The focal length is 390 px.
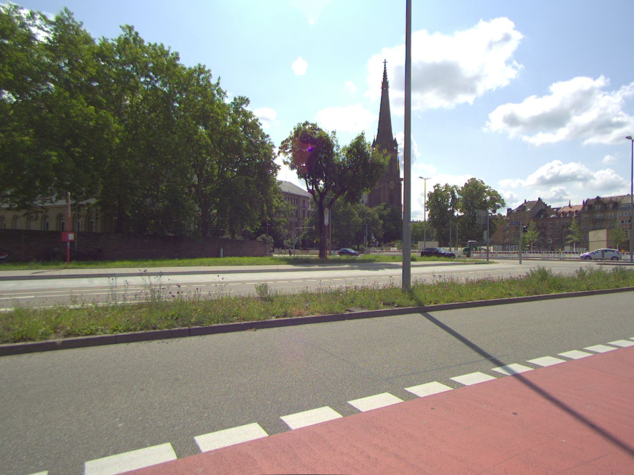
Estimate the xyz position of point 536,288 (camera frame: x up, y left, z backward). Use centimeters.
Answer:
(-141, -632, -1142)

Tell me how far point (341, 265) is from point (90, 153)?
1961 cm

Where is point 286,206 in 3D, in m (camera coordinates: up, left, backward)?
(5.96, 6.09, -77.06)

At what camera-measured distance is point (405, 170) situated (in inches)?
382

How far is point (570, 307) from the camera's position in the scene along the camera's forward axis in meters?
9.11

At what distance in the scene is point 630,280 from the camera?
14148mm

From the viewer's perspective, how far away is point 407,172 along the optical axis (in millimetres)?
9732

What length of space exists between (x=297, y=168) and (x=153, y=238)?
16.3m

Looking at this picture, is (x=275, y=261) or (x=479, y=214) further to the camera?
(x=479, y=214)

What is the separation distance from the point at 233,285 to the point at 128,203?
2411cm

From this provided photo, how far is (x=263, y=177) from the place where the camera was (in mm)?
43947

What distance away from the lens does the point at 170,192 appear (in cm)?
3616

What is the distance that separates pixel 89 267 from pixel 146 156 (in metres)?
14.1

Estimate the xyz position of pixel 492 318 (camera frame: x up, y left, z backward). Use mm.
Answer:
(-1486, -3341, -7514)

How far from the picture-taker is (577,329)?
6760 mm

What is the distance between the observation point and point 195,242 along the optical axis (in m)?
42.4

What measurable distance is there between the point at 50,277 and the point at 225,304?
482 inches

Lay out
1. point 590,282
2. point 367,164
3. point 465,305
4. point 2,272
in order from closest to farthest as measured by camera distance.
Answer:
1. point 465,305
2. point 590,282
3. point 2,272
4. point 367,164

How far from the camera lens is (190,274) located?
17396 millimetres

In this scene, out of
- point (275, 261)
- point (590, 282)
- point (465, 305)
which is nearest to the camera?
point (465, 305)

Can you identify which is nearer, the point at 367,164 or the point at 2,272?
the point at 2,272

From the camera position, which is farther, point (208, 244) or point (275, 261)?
point (208, 244)

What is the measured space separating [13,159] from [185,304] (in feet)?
82.3
